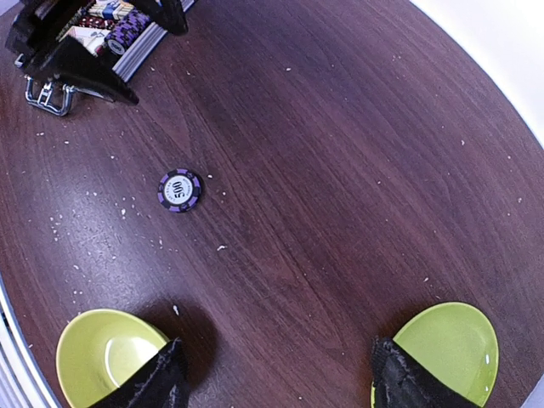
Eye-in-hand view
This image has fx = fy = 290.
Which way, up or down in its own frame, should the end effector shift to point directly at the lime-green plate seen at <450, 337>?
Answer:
down
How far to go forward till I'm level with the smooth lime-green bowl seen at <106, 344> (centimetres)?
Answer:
~7.3 cm
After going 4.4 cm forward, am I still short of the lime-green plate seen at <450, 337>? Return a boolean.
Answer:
true
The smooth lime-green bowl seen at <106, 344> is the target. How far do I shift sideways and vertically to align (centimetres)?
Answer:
left: 15.2 cm, down: 11.0 cm
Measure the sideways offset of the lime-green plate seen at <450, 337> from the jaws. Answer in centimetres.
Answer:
right: 17.1 cm
